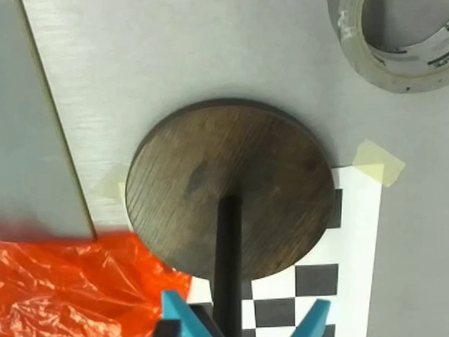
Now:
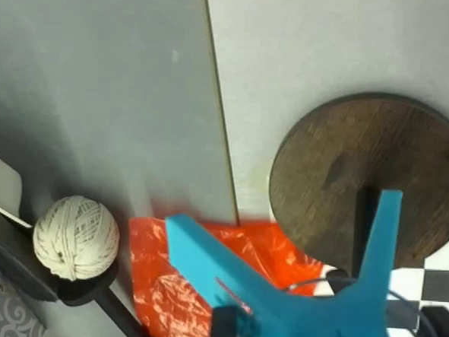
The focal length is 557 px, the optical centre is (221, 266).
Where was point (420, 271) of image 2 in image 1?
[290, 270]
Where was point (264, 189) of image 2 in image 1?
[119, 199]
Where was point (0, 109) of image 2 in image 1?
out of view
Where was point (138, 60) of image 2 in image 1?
out of view
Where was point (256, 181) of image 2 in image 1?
[109, 190]
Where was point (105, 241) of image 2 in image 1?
out of view
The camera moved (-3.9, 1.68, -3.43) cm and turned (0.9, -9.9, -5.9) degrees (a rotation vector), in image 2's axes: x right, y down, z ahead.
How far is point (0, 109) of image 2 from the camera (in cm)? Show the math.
In image 1: out of view, so can't triangulate
Depth ≈ 51.7 cm
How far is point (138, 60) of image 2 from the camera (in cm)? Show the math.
In image 1: out of view, so can't triangulate
Depth ≈ 45.8 cm
